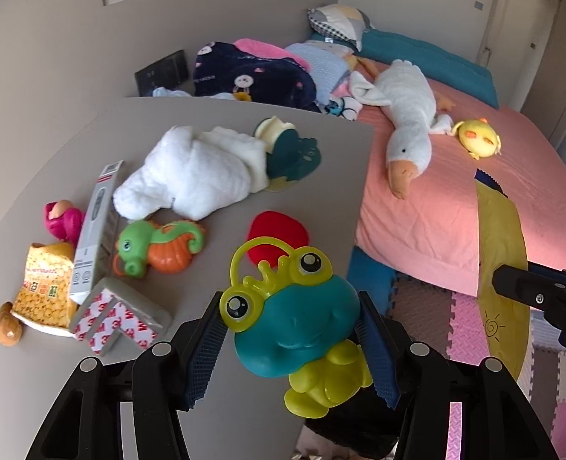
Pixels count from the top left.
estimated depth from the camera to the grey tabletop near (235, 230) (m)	0.23
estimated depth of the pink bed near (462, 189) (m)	0.69
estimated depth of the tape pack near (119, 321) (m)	0.16
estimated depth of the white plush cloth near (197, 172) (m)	0.19
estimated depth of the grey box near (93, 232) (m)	0.19
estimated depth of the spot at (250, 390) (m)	0.15
